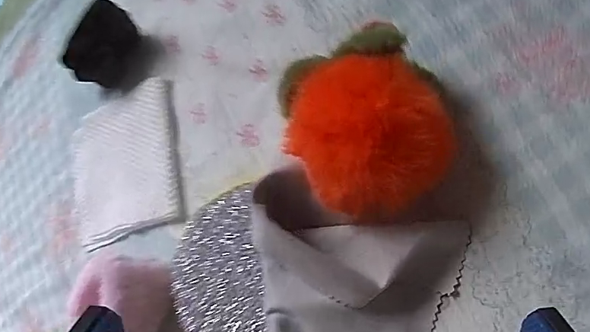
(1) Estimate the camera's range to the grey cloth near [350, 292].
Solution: approximately 0.201 m
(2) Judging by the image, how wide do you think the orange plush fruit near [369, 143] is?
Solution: approximately 0.066 m
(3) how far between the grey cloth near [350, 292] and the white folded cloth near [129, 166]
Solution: approximately 0.184 m
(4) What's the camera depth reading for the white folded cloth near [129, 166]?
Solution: approximately 0.301 m
